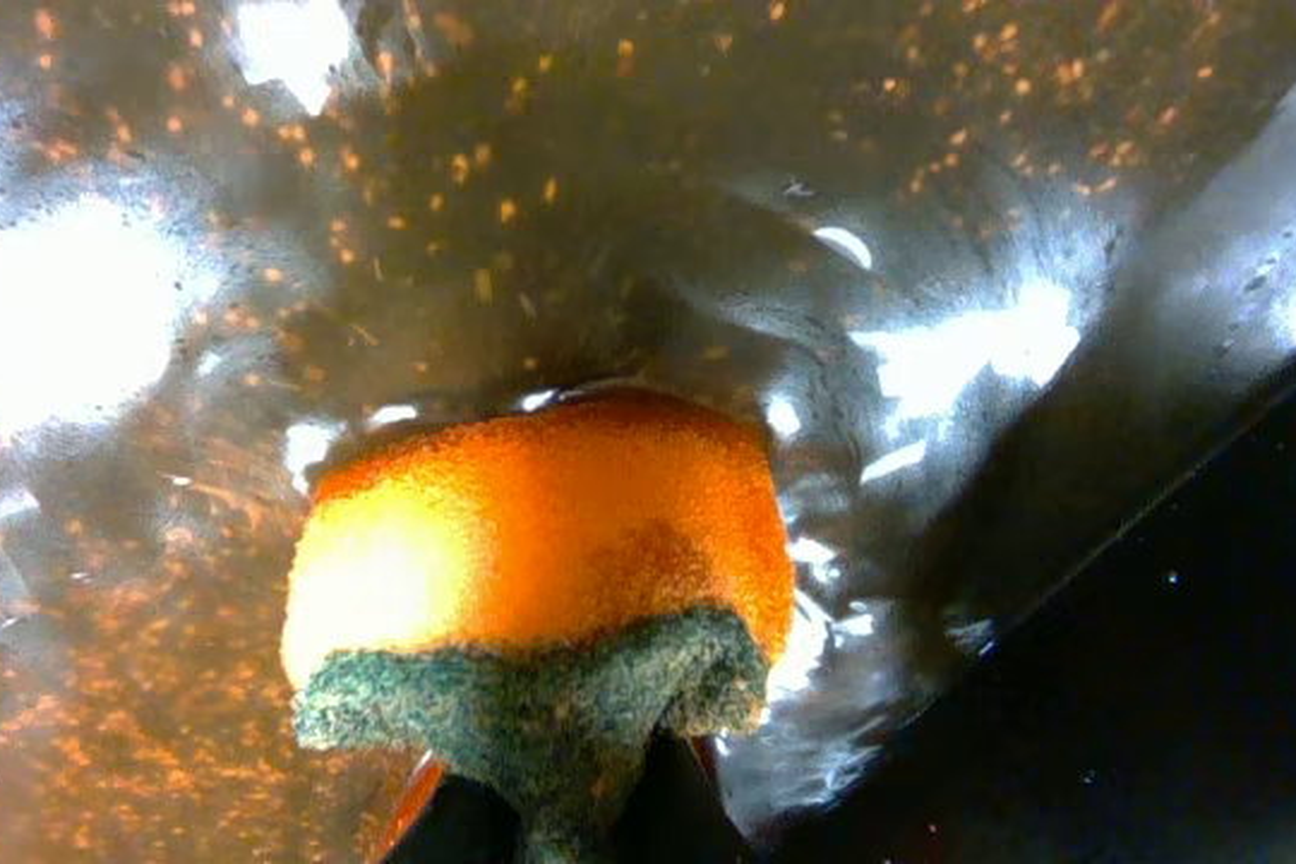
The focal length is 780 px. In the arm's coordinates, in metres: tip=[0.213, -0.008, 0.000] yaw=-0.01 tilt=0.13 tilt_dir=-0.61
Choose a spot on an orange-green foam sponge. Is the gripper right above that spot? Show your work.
Orange-green foam sponge: pixel (543, 567)
Spot straight below the gripper: (564, 642)
Offset right in the picture ≈ -0.003 m
Offset up in the picture ≈ 0.031 m
Picture right, in the arm's axes = (cos(yaw), sin(yaw)) = (cos(-0.01), sin(-0.01)) = (1.000, -0.010)
Picture up, in the arm's axes = (-sin(yaw), cos(yaw)) = (0.010, 1.000)
Move = offset right × picture right + offset up × picture up = -0.003 × (1.000, -0.010) + 0.031 × (0.010, 1.000) = (-0.003, 0.031) m
Target = tip + move = (0.213, -0.008) + (-0.003, 0.031) = (0.210, 0.023) m
Distance to move = √((-0.003)² + 0.031²) = 0.031 m
Lined up (within 0.02 m)? 0.031 ≥ 0.02, so no
